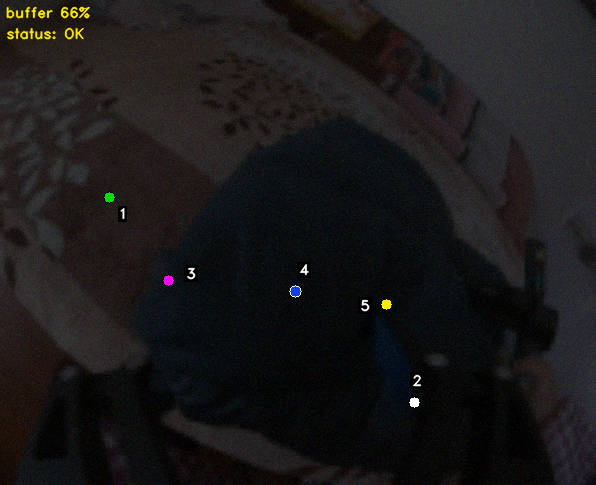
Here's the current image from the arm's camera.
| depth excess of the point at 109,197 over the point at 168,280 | 73 millimeters |
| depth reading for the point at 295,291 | 98 millimeters |
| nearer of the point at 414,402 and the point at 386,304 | The point at 414,402 |
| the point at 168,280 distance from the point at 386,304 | 104 millimeters |
